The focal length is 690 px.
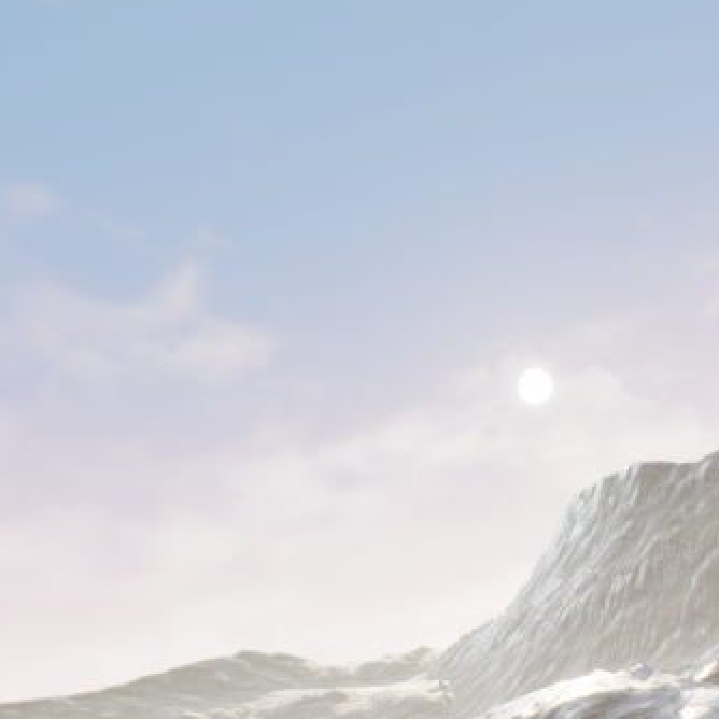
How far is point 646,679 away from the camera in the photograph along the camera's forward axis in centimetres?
3552

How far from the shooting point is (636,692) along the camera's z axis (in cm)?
3361

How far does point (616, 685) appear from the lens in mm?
34676

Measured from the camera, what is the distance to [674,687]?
3347 centimetres
